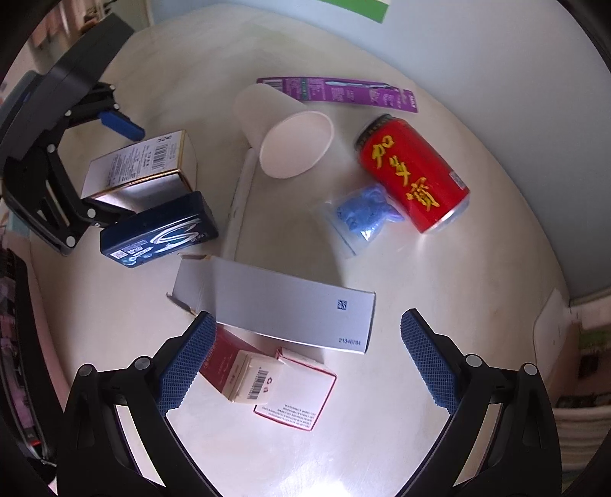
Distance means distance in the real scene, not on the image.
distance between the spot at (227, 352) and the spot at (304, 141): 17.3 cm
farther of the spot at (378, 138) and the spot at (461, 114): The spot at (461, 114)
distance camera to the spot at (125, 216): 14.1 cm
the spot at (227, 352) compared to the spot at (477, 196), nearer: The spot at (227, 352)
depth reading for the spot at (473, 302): 19.8 cm
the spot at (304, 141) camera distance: 18.9 cm
